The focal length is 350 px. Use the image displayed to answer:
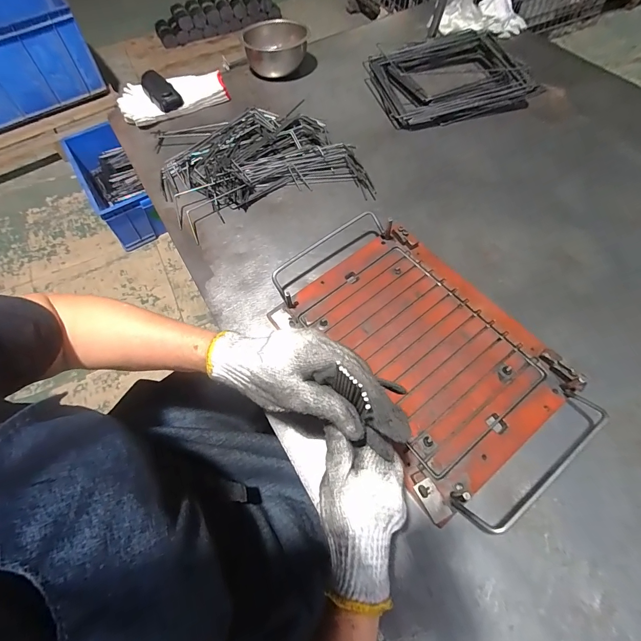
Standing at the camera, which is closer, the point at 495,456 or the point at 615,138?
the point at 495,456

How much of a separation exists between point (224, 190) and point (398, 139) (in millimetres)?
341

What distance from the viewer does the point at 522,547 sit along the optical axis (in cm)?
38.1

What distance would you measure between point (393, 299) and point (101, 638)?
0.416 metres

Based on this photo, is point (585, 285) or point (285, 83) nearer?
point (585, 285)

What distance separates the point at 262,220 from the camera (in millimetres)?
557

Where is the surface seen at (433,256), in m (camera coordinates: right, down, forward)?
(0.160, -0.093, 0.512)

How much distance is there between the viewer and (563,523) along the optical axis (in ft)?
1.274

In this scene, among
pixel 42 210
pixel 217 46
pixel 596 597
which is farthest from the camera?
pixel 217 46

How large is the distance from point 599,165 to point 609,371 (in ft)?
1.308

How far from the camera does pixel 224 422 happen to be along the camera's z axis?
51.9 centimetres

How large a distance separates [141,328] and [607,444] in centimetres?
50.3

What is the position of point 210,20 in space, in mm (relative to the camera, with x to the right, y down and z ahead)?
(-642, -1748, 1877)

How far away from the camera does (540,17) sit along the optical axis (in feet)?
6.517

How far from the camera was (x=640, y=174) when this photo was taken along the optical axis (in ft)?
2.070

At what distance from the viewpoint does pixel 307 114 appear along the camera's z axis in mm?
647

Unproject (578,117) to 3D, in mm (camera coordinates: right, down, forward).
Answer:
(495, -394, 693)

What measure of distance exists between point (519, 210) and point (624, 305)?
0.194 metres

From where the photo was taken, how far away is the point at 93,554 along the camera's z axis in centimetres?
20.9

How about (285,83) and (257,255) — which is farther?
(285,83)

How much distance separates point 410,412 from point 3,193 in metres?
2.068

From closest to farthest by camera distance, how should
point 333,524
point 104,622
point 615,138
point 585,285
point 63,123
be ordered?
point 104,622
point 333,524
point 585,285
point 615,138
point 63,123

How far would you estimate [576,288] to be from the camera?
0.511m
